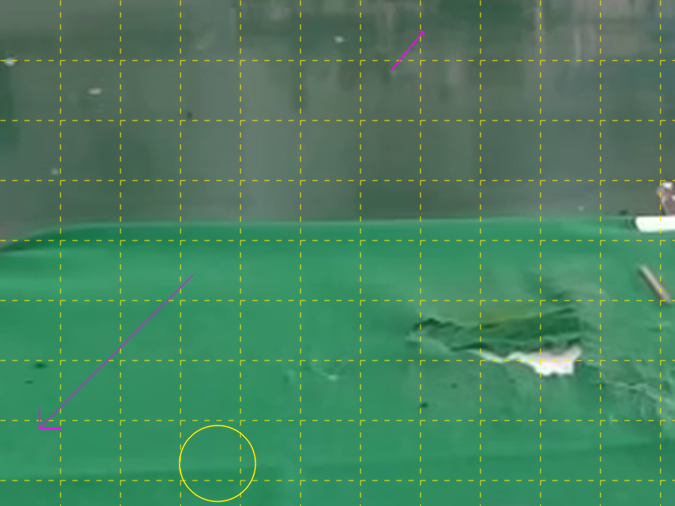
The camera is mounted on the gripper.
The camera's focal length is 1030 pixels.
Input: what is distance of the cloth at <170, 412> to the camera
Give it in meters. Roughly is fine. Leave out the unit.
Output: 0.6
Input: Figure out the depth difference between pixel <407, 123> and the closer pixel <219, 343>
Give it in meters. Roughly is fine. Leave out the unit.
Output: 2.2
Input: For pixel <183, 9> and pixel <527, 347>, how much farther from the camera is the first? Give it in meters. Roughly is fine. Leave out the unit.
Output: 3.3
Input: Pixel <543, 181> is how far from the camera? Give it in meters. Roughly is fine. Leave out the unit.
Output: 2.4
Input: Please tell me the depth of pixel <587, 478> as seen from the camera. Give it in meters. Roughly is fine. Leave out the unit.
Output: 0.5
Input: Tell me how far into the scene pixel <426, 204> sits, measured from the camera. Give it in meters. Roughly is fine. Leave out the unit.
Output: 2.4
